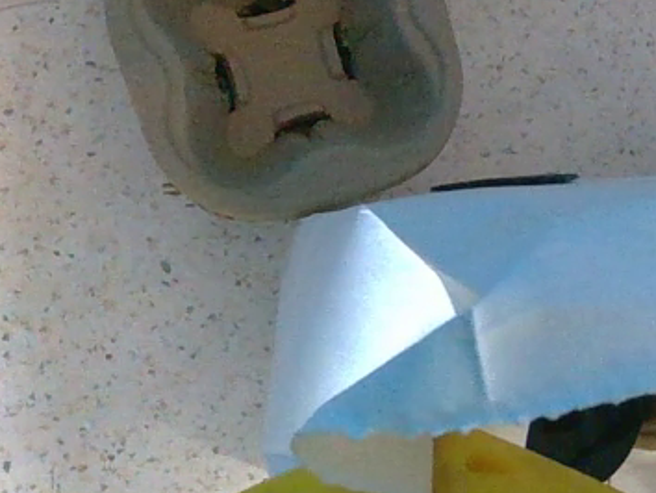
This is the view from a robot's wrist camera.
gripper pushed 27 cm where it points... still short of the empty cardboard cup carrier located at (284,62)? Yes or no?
no
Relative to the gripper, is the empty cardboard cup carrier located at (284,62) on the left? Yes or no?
yes
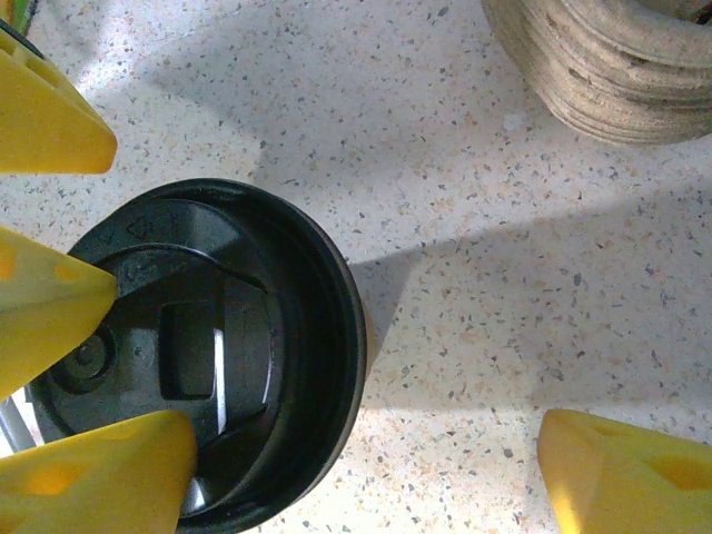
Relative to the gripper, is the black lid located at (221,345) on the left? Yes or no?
yes
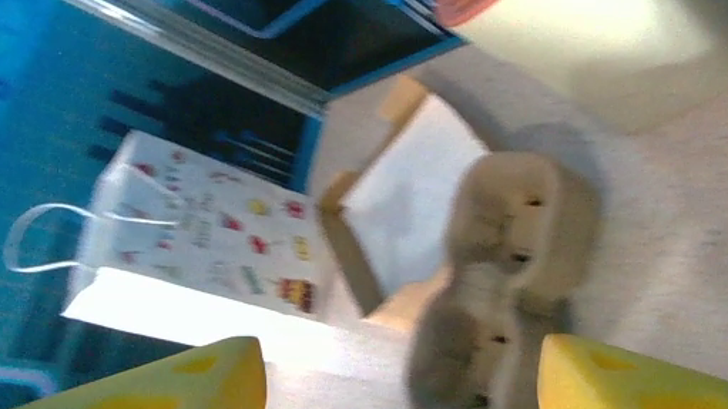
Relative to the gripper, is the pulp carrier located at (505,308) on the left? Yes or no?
no
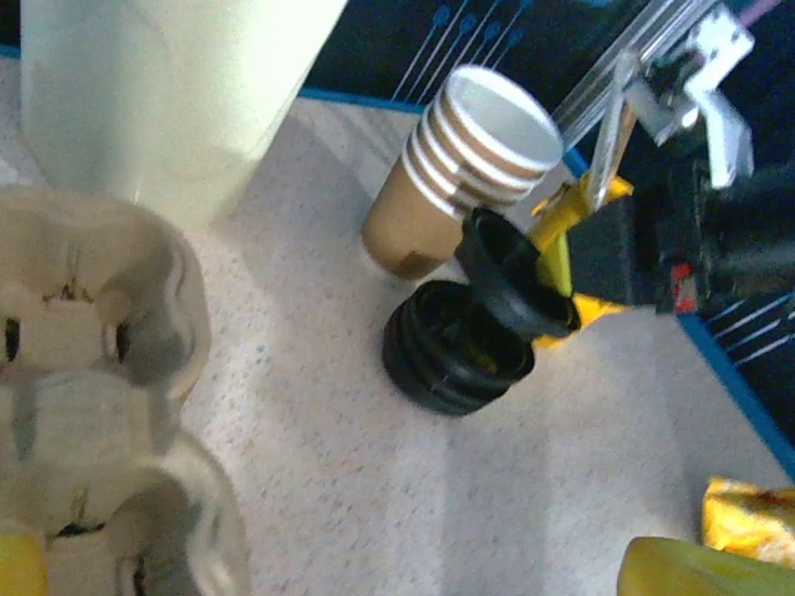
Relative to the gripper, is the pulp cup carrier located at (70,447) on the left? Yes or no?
yes
